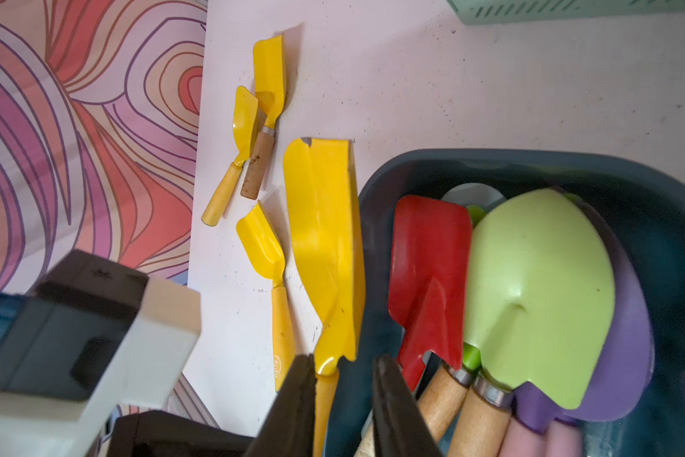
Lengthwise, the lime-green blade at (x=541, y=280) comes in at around 9.7cm.
